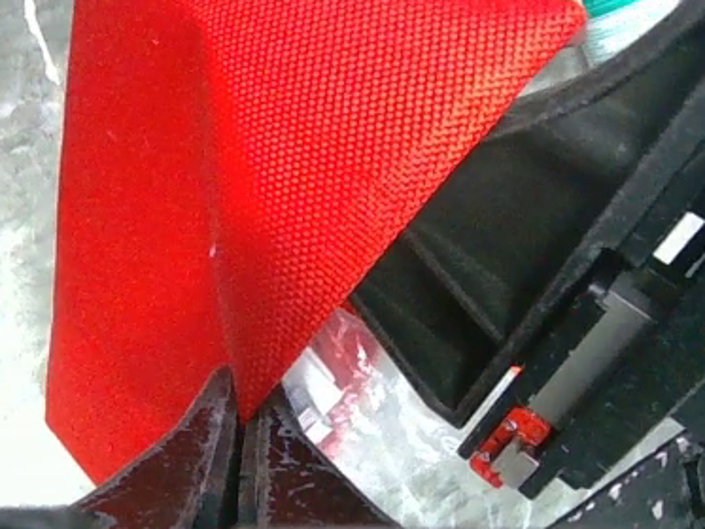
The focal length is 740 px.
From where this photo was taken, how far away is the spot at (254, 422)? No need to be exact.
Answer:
I'd estimate 0.11 m.
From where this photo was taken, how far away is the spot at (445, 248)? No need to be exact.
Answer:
I'd estimate 0.15 m.
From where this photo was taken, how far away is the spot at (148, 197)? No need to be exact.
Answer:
I'd estimate 0.15 m.
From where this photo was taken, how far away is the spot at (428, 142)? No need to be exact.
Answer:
I'd estimate 0.10 m.
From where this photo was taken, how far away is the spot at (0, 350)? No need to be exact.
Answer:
I'd estimate 0.25 m.
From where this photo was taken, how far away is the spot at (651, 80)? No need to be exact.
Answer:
I'd estimate 0.12 m.
